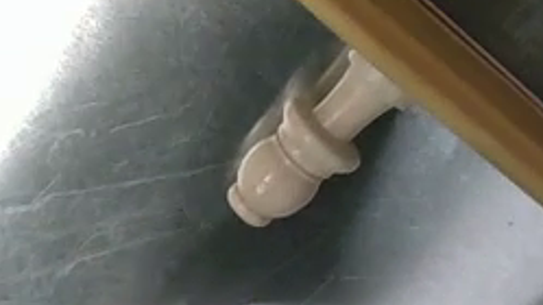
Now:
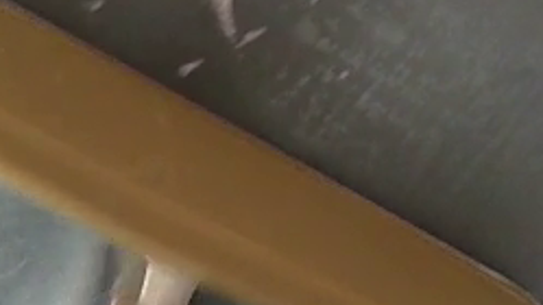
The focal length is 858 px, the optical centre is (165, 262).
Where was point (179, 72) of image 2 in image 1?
out of view
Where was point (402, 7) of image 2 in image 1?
out of view
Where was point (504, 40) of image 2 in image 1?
out of view
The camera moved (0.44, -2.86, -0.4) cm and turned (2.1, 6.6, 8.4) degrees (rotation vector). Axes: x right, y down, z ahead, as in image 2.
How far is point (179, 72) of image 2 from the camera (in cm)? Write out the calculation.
Same point in image 1: out of view, so can't triangulate
Depth by eye ~ 13.9 cm
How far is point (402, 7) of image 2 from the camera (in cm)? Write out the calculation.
Same point in image 1: out of view, so can't triangulate
Depth by eye ~ 13.5 cm
